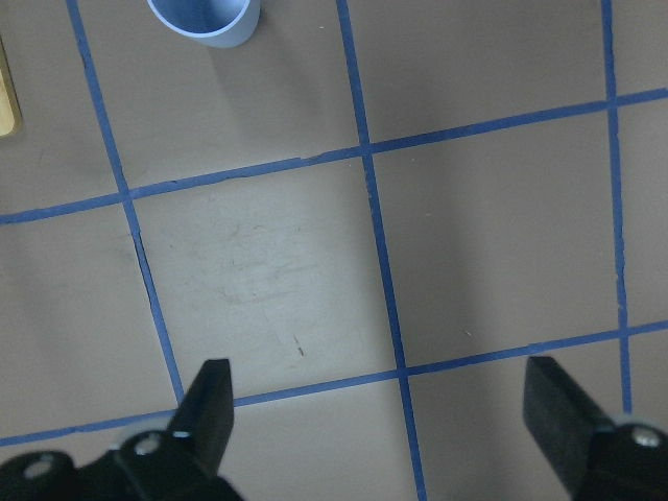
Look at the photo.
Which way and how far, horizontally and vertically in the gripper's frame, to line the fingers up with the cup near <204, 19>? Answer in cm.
14.4 cm to the left / 18.3 cm up
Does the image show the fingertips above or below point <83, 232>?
below
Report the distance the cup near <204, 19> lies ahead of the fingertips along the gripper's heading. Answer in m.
0.321 m
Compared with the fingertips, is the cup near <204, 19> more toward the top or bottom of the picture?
top
